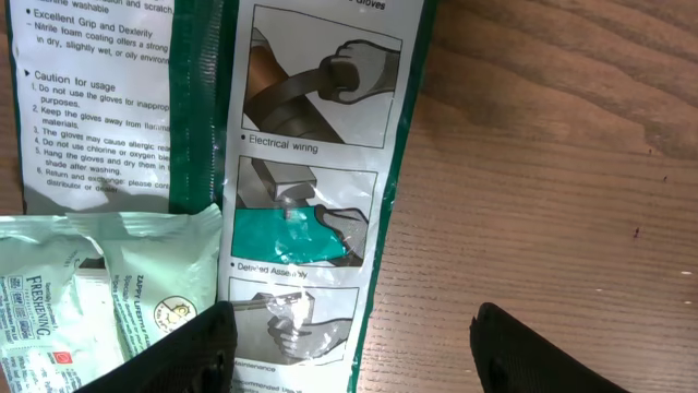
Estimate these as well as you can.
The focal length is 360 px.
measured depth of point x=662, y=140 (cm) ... 15.0
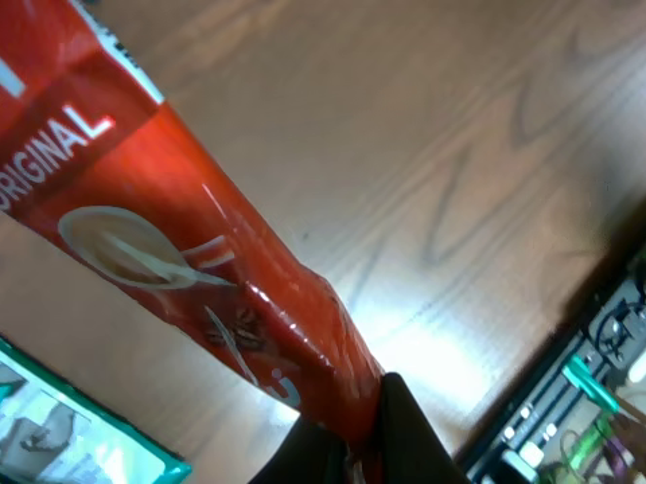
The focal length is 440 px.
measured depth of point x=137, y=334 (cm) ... 32.0
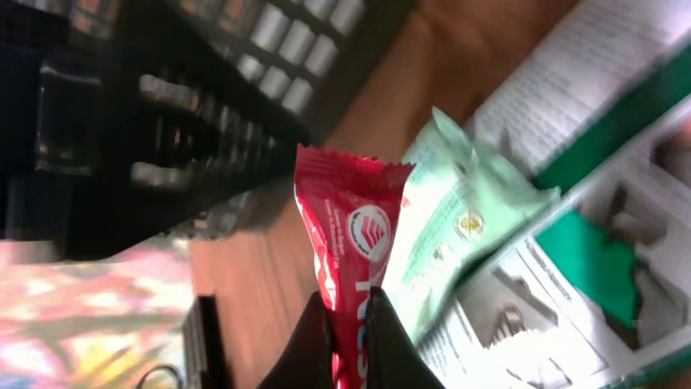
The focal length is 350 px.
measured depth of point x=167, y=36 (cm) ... 8.6
